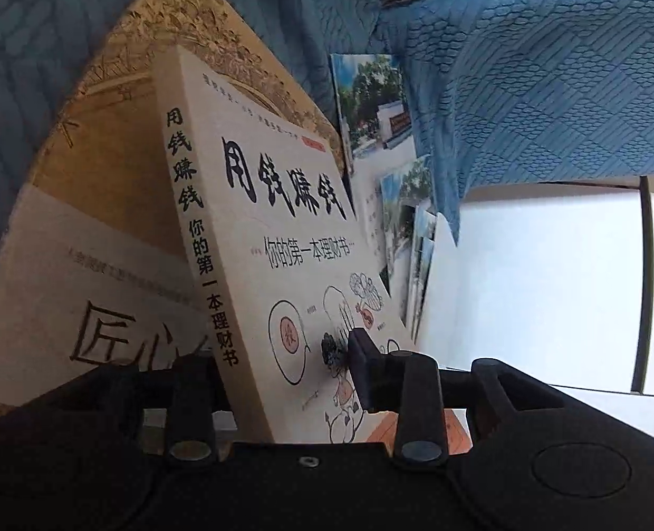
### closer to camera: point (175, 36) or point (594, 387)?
point (175, 36)

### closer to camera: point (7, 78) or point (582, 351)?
point (7, 78)

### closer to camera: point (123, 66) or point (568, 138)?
point (123, 66)

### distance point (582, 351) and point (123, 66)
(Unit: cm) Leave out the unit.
73.5

